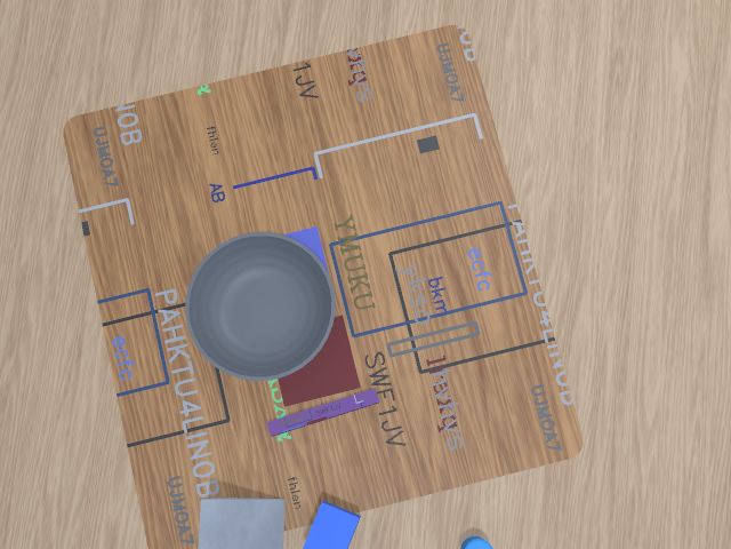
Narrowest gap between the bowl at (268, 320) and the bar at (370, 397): 3.3 centimetres
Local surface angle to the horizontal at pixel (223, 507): 61°
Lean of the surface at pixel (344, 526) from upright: 90°
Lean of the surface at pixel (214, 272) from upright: 40°
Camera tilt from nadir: 11°
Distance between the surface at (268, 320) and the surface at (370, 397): 10.3 centimetres
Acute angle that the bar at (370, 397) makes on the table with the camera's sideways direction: 17°
